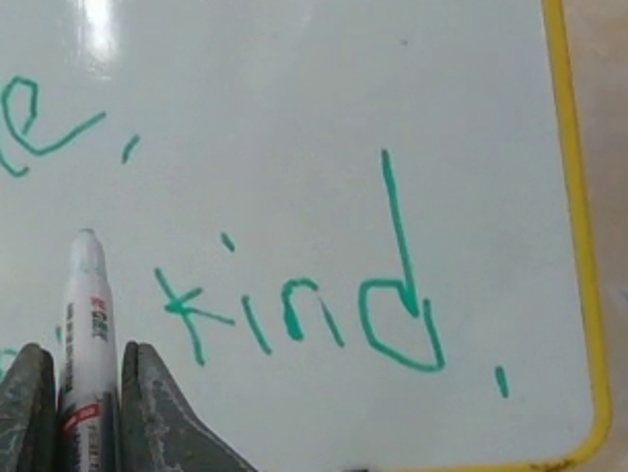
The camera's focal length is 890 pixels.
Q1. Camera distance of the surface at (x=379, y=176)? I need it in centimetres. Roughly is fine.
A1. Maybe 34 centimetres.

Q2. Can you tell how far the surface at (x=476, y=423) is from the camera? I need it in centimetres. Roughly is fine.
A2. It's roughly 37 centimetres from the lens.

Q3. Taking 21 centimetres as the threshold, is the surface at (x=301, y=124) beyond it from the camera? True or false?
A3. True.

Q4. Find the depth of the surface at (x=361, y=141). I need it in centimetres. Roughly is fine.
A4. Estimated at 33 centimetres.

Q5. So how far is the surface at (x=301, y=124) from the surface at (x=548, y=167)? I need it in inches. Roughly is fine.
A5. Around 3 inches, point to point.

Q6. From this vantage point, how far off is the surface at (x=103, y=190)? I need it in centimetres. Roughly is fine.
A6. 35 centimetres, roughly.

